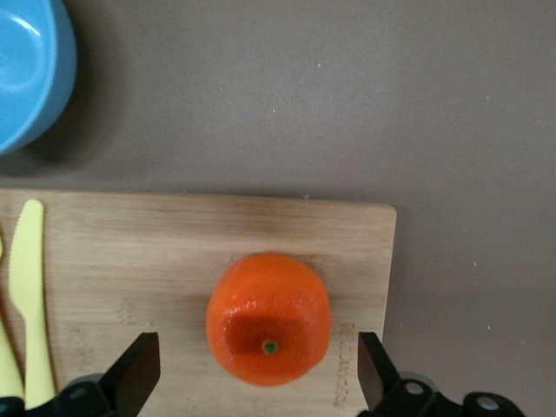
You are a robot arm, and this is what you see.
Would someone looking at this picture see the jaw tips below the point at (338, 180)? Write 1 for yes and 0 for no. 1
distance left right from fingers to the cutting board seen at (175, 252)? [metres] 0.060 metres left
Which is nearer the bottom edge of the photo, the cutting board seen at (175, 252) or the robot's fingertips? the robot's fingertips
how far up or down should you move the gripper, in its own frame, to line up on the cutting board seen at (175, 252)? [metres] 0.030 metres up
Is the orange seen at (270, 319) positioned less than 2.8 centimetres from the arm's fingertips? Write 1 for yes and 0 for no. 1
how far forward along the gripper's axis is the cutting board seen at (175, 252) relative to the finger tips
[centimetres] 6.1 centimetres
